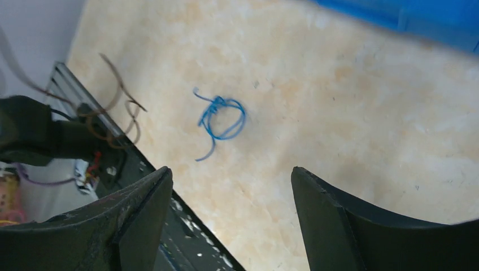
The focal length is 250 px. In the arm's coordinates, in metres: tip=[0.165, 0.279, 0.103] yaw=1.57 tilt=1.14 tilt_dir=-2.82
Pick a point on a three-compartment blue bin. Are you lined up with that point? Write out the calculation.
Three-compartment blue bin: at (441, 20)
Going straight down, the gripper lands at: (293, 173)
Offset right in the picture ≈ 0.111 m
Offset up in the picture ≈ 0.079 m
Picture right, in the arm's axes = (cos(yaw), sin(yaw)) = (cos(1.57), sin(1.57)) = (0.001, 1.000)
Picture up, in the arm's axes = (-sin(yaw), cos(yaw)) = (-1.000, 0.001)
Move = offset right · picture right + offset up · picture up = 0.111 · (0.001, 1.000) + 0.079 · (-1.000, 0.001) = (-0.079, 0.111) m
Target = tip + move = (0.165, 0.279) + (-0.079, 0.111) = (0.086, 0.390) m
Distance to move = √((-0.079)² + 0.111²) = 0.136 m
Lined up (within 0.02 m)? 0.136 ≥ 0.02, so no
